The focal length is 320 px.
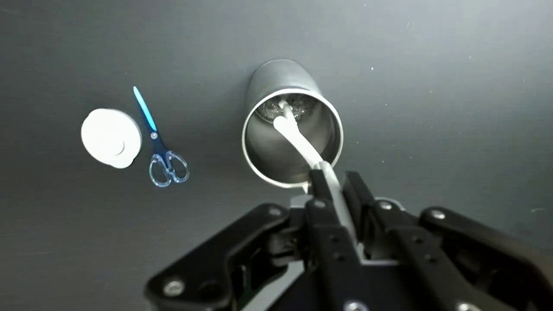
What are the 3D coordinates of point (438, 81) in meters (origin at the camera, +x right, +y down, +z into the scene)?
(0.241, -0.114, 0.477)

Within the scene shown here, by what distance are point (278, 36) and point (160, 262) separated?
443mm

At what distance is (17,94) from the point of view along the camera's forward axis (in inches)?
18.28

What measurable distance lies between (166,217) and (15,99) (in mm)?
281

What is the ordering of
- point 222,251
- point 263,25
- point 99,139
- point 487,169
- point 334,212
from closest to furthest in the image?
point 222,251, point 334,212, point 263,25, point 99,139, point 487,169

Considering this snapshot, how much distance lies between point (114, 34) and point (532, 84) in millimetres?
618

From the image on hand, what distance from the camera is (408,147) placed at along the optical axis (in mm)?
514

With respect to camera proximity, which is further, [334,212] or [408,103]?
[408,103]

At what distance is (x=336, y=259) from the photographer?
88 mm

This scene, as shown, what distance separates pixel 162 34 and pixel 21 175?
32.8cm

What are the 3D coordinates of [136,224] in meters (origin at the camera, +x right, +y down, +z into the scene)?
(-0.244, 0.116, 0.548)

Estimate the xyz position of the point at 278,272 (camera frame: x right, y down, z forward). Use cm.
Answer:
(0.0, 4.5, 12.3)

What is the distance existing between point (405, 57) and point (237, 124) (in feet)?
0.875

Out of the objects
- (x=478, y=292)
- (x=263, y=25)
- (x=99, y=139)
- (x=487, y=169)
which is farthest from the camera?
(x=487, y=169)

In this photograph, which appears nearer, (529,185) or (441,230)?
(441,230)

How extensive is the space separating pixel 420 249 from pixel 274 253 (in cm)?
5.2

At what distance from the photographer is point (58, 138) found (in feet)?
1.606

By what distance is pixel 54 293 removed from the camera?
59.7 cm

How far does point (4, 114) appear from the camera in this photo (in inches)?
18.64

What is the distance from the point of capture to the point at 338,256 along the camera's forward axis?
0.294 feet

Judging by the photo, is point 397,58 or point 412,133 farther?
point 412,133

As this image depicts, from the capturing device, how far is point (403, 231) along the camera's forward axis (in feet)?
0.337

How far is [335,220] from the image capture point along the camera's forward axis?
0.115 metres
